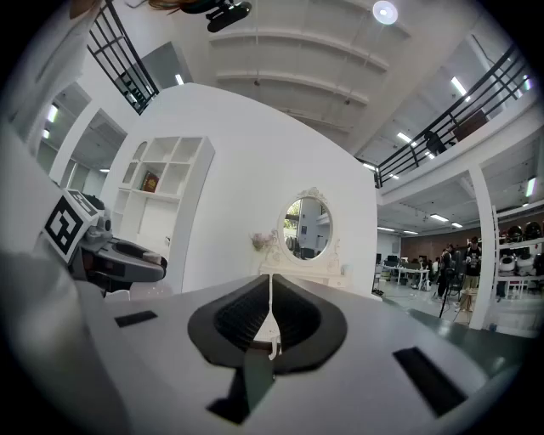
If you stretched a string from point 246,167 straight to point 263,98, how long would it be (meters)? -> Somewhere around 4.433 meters.
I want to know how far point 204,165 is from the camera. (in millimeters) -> That's 1128 millimeters.
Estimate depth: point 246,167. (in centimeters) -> Looks like 120.5 centimeters.
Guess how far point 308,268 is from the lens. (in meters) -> Close to 1.021 meters.
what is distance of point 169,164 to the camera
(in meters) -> It's roughly 0.948 meters from the lens.
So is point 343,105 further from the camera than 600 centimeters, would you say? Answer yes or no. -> No
